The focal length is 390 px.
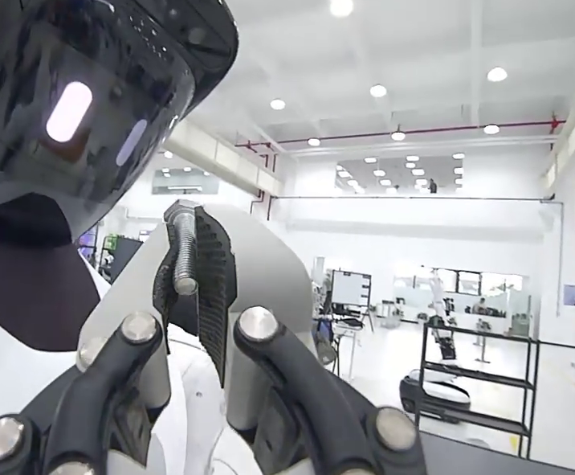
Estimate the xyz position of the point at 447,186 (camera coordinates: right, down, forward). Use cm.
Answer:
(259.4, -84.4, 687.9)

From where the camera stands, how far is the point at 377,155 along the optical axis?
7.162 metres

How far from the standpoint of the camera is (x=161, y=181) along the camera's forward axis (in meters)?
6.570

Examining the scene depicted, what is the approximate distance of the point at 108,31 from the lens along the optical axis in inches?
8.09

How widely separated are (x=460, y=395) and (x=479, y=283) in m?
3.816

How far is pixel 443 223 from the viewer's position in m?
6.698

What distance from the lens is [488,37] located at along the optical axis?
185.91 inches

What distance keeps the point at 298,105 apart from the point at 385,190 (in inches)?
87.84

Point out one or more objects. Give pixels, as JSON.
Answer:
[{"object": "bolt", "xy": [185, 254]}]

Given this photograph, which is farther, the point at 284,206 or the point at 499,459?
the point at 284,206

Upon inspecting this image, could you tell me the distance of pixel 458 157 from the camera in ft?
22.783

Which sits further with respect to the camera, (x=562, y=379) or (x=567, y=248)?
(x=567, y=248)

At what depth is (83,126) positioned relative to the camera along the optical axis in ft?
0.748

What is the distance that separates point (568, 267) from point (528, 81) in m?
2.662

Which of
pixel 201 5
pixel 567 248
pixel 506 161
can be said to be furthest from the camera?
pixel 506 161

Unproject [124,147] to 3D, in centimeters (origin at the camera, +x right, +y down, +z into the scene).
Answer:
(-11.5, -6.2, 25.6)

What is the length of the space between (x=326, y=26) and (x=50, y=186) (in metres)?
5.005

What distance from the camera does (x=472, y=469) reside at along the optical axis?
90.7 cm
